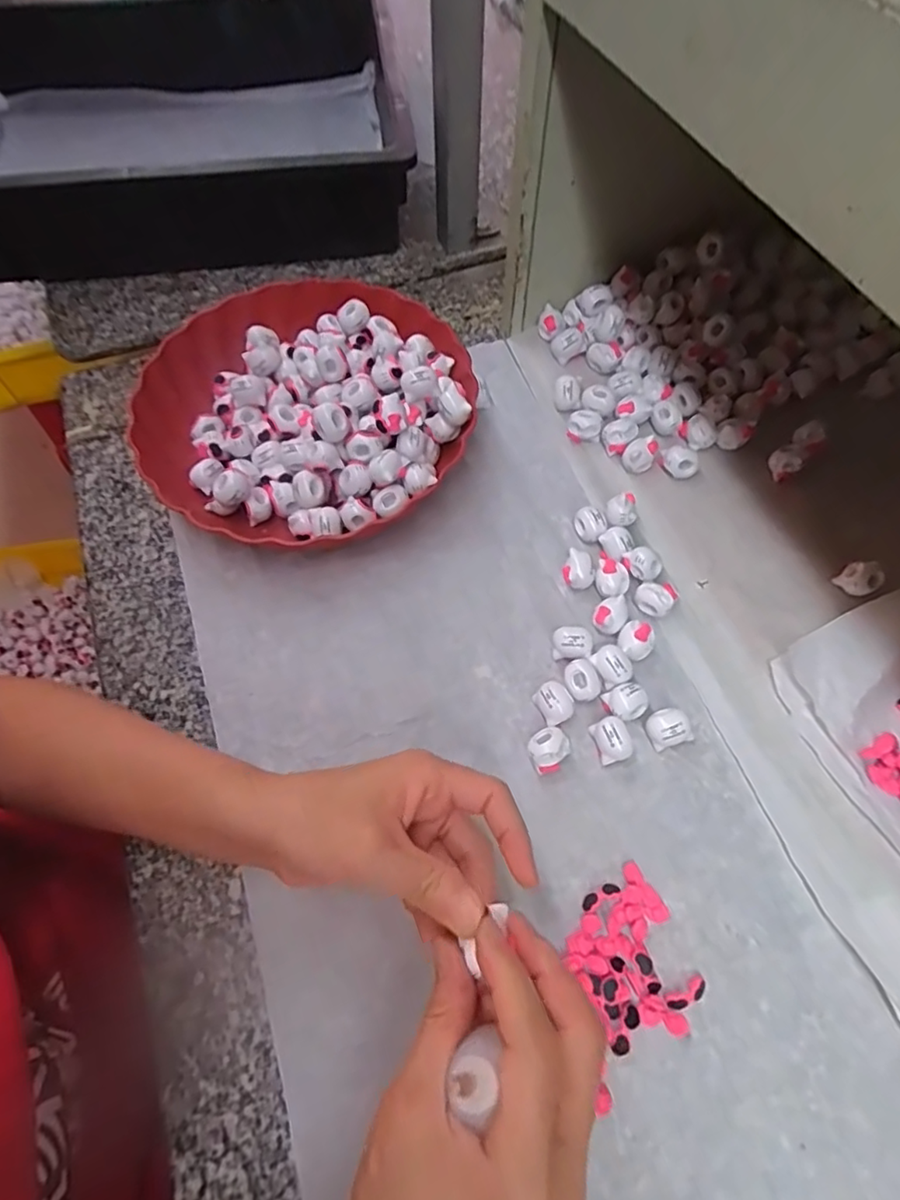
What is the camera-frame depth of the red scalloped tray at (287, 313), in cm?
44.2
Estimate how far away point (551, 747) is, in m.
0.342
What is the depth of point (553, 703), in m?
0.354
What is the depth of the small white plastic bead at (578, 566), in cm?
40.2
